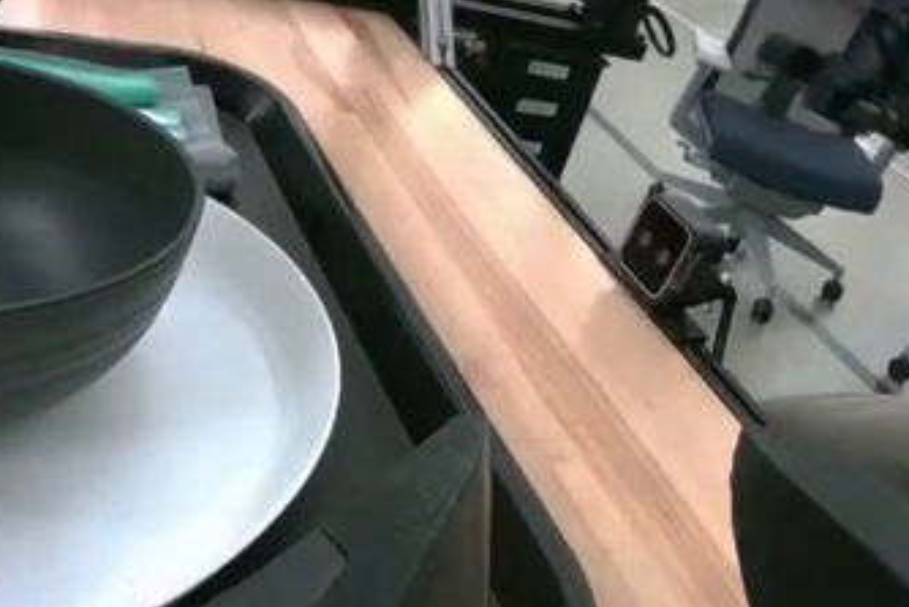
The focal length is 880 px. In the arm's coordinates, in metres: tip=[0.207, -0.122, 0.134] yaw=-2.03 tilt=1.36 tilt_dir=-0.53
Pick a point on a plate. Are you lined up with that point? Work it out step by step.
Plate: at (39, 529)
Where the gripper would land, going straight down: below the picture
Error right in the picture ≈ -0.108 m
Error up in the picture ≈ 0.095 m
Picture right, in the arm's axes = (cos(yaw), sin(yaw)) = (cos(-2.03), sin(-2.03)) = (-0.443, -0.896)
Picture up, in the arm's axes = (-sin(yaw), cos(yaw)) = (0.896, -0.443)
Move = error right × picture right + error up × picture up = -0.108 × (-0.443, -0.896) + 0.095 × (0.896, -0.443) = (0.133, 0.055) m
Target = tip + move = (0.207, -0.122) + (0.133, 0.055) = (0.340, -0.067) m
Distance to move = √(0.133² + 0.055²) = 0.144 m
Lined up (within 0.02 m)? 0.144 ≥ 0.02, so no
